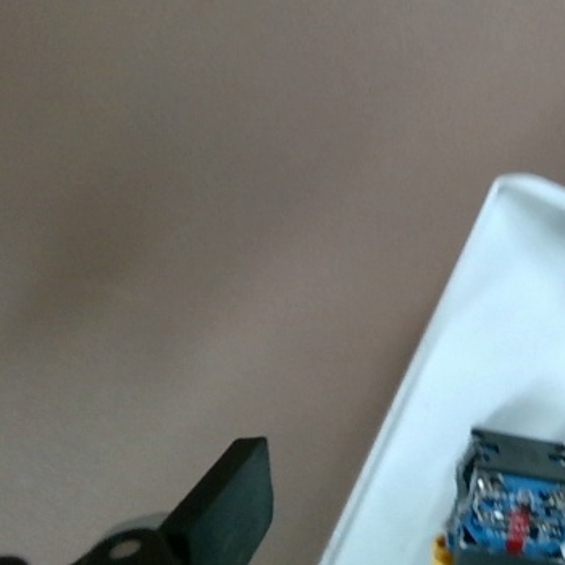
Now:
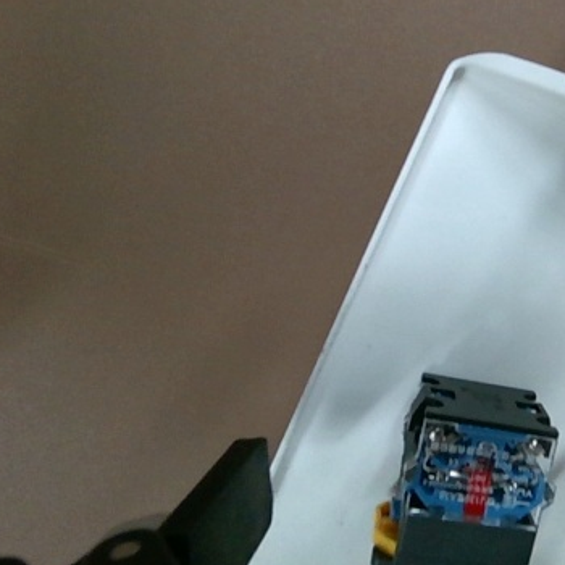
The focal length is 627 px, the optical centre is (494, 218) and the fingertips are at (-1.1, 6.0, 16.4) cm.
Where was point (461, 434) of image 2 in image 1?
[504, 483]
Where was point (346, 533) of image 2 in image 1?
[408, 559]
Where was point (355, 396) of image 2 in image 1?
[416, 446]
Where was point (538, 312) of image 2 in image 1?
out of view
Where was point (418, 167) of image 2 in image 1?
[468, 262]
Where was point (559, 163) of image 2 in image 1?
out of view
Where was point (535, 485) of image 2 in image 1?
[563, 525]
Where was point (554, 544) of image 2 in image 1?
out of view
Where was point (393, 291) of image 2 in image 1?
[446, 360]
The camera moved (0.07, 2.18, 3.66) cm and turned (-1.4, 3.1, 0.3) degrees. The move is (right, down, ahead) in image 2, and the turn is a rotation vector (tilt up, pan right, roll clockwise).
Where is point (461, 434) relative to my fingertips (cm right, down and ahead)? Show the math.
Match in image 1: (504, 483)
Lens distortion: small, but the parallax is too slight for a reliable depth
Depth by eye ≈ 14.4 cm
Right of the camera = (x - centre x) · depth / focal length = (461 - 494) · 14.4 / 627 = -0.8 cm
Down from the camera = (y - centre y) · depth / focal length = (434 - 218) · 14.4 / 627 = 5.0 cm
From the fingertips = (right, down, depth) - fingertips = (-0.8, 5.0, 14.4) - (-1.1, 6.0, 16.4) = (0.3, -1.0, -2.0) cm
Between the fingers? maybe
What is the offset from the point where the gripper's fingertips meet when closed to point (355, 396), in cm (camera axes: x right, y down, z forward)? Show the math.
Match in image 1: (416, 446)
Lens distortion: small
Without the rotation = (416, 446) rotated by (1.4, -3.1, -0.3) degrees = (383, 431)
Parallax in y = 431 - 396 = 35 px
Pixels from centre = 431 - 218 = 213 px
Depth = (focal length · move down - pixels from centre · move ahead) / parallax = (627 · 2.18 - 213 · 3.66) / 35 = (1366.86 - 779.58) / 35 = 587.28 / 35 = 16.8 cm
Right of the camera = (x - centre x) · depth / focal length = (355 - 494) · 16.8 / 627 = -3.7 cm
Down from the camera = (y - centre y) · depth / focal length = (396 - 218) · 16.8 / 627 = 4.8 cm
From the fingertips = (right, down, depth) - fingertips = (-3.7, 4.8, 16.8) - (-1.1, 6.0, 16.4) = (-2.6, -1.2, 0.4) cm
Between the fingers? maybe
